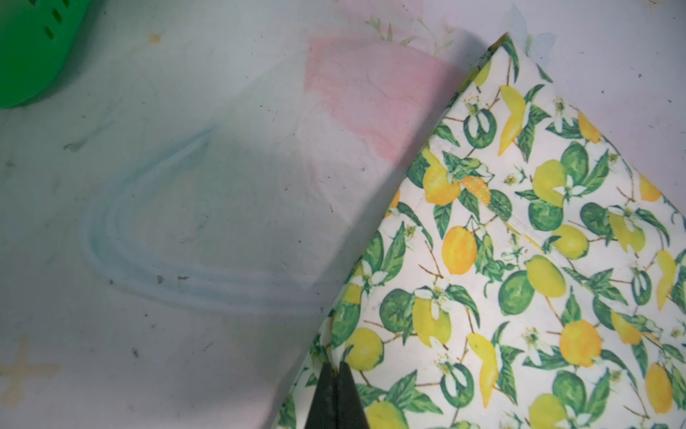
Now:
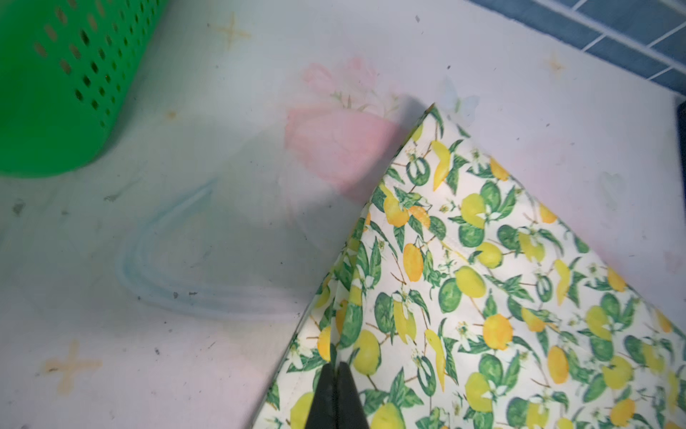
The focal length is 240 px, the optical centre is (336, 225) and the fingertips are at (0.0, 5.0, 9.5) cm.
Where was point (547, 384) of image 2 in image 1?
[646, 414]
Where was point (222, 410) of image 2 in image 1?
out of view
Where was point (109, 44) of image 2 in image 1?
out of view
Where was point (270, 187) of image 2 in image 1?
[285, 140]
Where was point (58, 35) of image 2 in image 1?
out of view
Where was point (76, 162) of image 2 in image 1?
[19, 92]
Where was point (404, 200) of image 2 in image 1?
[456, 168]
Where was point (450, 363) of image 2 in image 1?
[506, 377]
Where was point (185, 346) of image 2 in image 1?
[173, 347]
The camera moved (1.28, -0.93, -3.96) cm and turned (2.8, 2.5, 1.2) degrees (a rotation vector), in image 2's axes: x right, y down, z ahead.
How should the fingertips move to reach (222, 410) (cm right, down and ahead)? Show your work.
In image 1: out of view, so can't triangulate
Depth by eye ≈ 13.5 cm
Right of the camera ≈ -6.4 cm
Down from the camera ≈ 9.7 cm
From the fingertips = (right, down, depth) − fingertips = (-6.4, 9.7, 13.5) − (0.0, 5.0, 9.5) = (-6.4, 4.7, 4.0) cm
Between the fingers? no
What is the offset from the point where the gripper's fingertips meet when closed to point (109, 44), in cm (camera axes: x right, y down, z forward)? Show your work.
In image 1: out of view, so can't triangulate
Depth by eye ≈ 11.6 cm
Right of the camera ≈ -11.0 cm
Down from the camera ≈ -8.2 cm
From the fingertips = (right, down, depth) − fingertips = (-11.0, -8.2, 11.6) − (0.0, 5.0, 9.5) = (-11.0, -13.2, 2.1) cm
Between the fingers? no
